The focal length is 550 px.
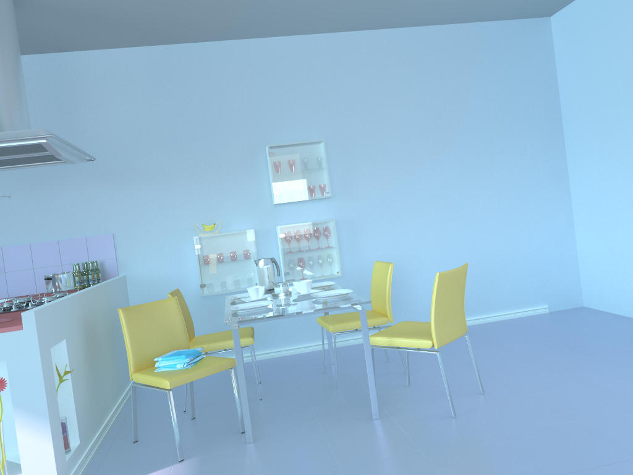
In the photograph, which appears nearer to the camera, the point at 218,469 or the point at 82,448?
the point at 218,469

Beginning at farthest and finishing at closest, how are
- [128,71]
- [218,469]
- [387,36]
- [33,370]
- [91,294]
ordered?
[387,36], [128,71], [91,294], [218,469], [33,370]

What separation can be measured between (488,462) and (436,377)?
1156 millimetres

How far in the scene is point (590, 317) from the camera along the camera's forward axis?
170 inches

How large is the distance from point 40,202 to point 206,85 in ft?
4.95

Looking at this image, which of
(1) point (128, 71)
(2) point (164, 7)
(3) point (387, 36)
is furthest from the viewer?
(3) point (387, 36)

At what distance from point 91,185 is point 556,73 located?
391 cm

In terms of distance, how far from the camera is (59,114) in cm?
406

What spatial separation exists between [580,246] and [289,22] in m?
3.03

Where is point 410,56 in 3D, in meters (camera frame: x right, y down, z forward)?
(0.77, -1.48, 4.49)

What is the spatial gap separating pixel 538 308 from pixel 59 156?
3.84m

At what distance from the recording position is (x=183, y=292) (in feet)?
13.8

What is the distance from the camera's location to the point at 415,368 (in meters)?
3.51

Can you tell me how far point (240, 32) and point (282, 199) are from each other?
129 centimetres

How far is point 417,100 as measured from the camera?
450cm

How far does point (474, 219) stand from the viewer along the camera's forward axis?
15.0ft

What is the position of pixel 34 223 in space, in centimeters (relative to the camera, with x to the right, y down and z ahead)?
(-208, -10, 404)

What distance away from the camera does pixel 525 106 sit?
183 inches

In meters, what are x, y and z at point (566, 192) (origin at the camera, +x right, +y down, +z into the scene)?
(2.15, -0.39, 4.72)

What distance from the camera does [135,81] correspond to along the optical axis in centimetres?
415

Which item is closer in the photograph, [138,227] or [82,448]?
[82,448]

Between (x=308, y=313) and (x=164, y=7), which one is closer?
(x=308, y=313)

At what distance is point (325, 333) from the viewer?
14.4 ft
